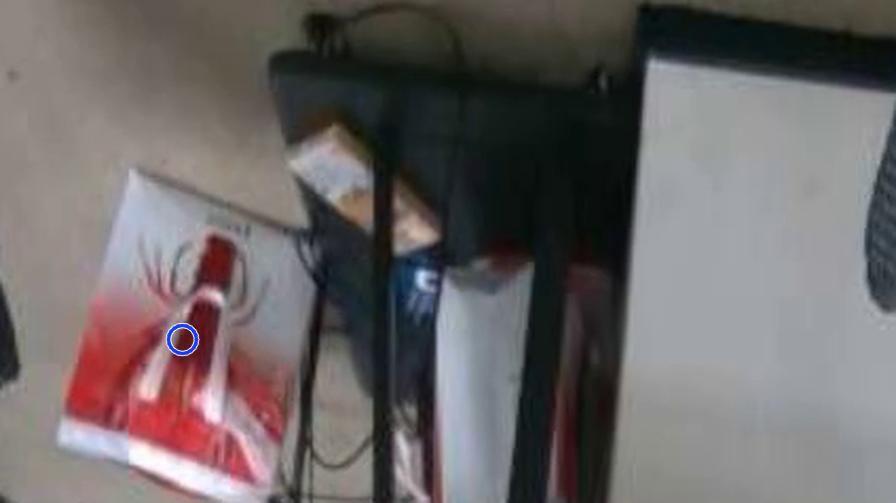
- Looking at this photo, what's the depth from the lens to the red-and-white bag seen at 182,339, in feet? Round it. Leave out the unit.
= 5
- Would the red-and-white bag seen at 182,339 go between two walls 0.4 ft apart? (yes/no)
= no
